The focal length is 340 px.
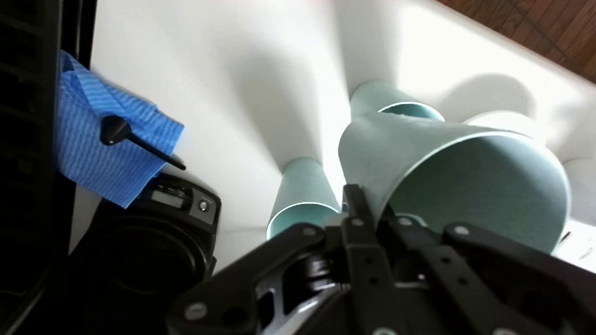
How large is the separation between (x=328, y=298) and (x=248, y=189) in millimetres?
404

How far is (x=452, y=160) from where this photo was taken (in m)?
0.209

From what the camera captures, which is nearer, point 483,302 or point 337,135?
point 483,302

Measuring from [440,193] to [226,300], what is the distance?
16.5 cm

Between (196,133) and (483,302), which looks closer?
(483,302)

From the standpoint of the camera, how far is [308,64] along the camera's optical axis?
0.402 metres

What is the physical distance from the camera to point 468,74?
1.353ft

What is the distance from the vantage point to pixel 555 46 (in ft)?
4.307

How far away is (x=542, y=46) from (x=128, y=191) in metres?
1.533

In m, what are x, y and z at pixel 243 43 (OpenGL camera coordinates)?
(-0.065, 0.143, -0.389)

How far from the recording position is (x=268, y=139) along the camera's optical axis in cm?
45.0

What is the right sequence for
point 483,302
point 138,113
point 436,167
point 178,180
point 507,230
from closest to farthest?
1. point 483,302
2. point 507,230
3. point 436,167
4. point 138,113
5. point 178,180

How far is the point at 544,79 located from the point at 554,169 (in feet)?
1.111

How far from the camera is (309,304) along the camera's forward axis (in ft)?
0.395

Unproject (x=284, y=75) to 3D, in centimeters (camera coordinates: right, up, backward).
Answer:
(-1.9, 11.3, -40.8)

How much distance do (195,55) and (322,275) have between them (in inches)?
13.55

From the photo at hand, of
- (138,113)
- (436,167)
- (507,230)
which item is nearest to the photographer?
(507,230)

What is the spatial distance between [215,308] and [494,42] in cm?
43.7

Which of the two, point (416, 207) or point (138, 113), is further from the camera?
point (138, 113)

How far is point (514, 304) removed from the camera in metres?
0.104

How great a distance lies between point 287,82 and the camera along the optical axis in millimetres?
412

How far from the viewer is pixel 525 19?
1.268 m

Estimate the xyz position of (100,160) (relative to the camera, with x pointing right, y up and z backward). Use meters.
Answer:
(-0.257, 0.012, -0.441)
